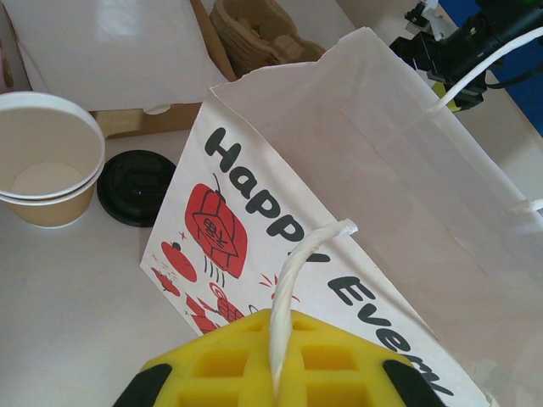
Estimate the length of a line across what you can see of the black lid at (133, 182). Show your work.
Actual size ≈ 8.1 cm
Endpoints: (118, 220), (146, 151)
Size in pixels = √((146 − 118)² + (220 − 151)²) = 74 px
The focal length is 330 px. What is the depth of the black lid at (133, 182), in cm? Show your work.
Distance from the camera = focal length × actual size ÷ size in pixels = 330 × 8.1 ÷ 74 = 36.1 cm
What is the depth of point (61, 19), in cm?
35.1
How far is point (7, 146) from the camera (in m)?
0.260
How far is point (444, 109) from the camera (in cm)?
18.4
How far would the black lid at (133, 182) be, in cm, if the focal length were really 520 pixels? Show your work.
Distance from the camera = focal length × actual size ÷ size in pixels = 520 × 8.1 ÷ 74 = 56.9 cm
